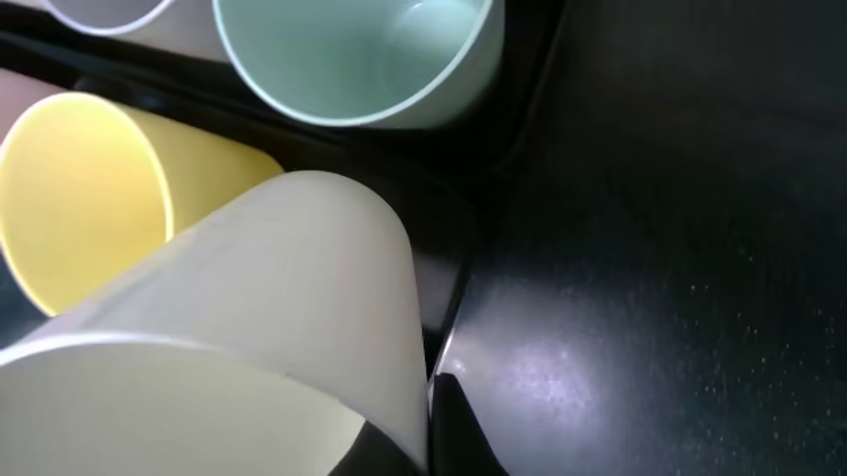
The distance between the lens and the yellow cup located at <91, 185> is 0.152 metres.
